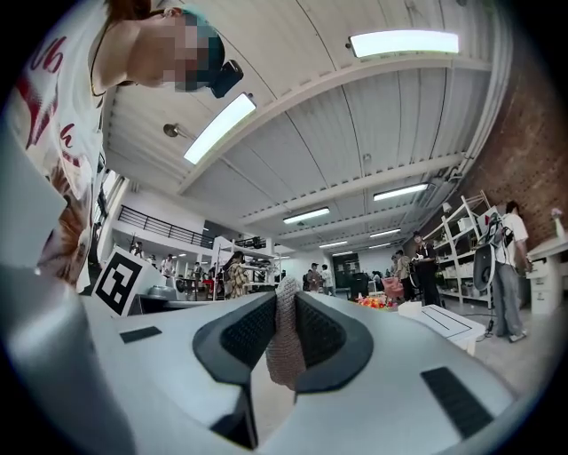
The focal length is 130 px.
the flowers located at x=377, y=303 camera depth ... 52.3 centimeters
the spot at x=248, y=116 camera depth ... 141.6 centimeters
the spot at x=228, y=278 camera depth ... 203.7 centimeters
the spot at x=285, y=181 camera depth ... 270.4 centimeters
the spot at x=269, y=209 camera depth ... 366.0 centimeters
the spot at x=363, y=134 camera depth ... 164.2 centimeters
